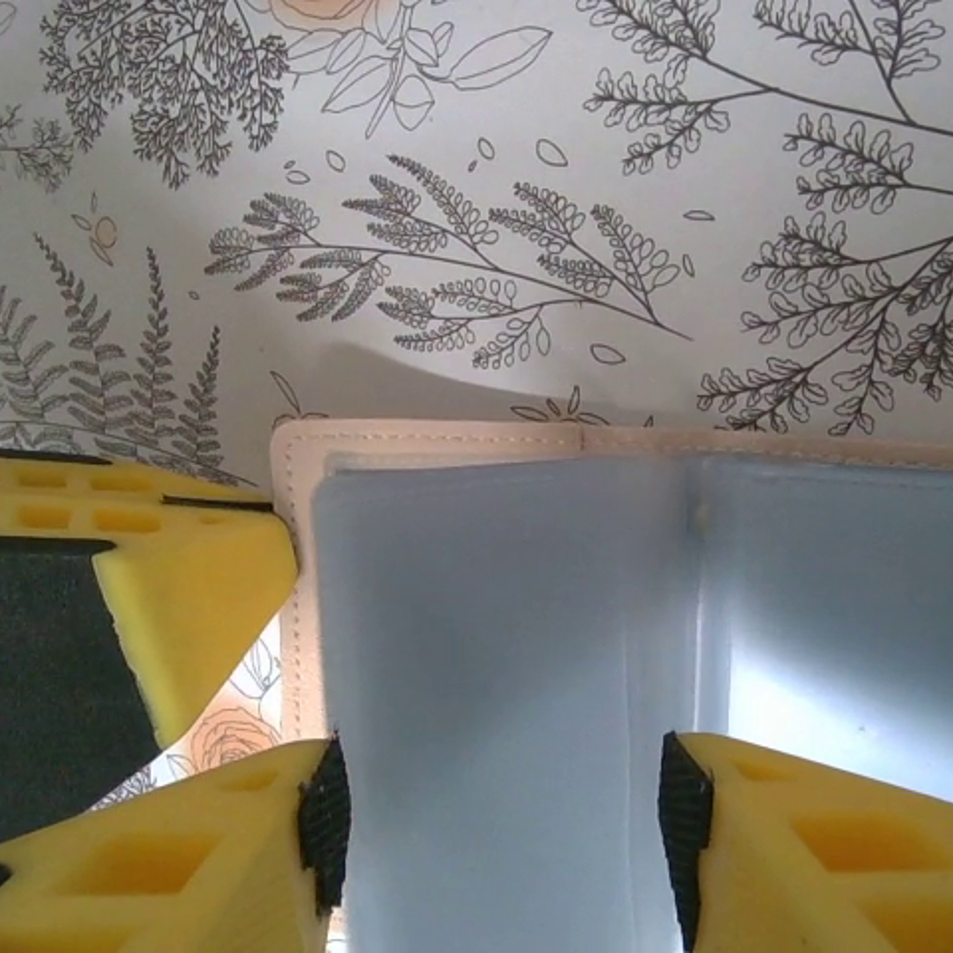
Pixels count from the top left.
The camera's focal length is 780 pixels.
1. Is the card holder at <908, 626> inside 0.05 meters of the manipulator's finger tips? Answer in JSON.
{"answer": false}
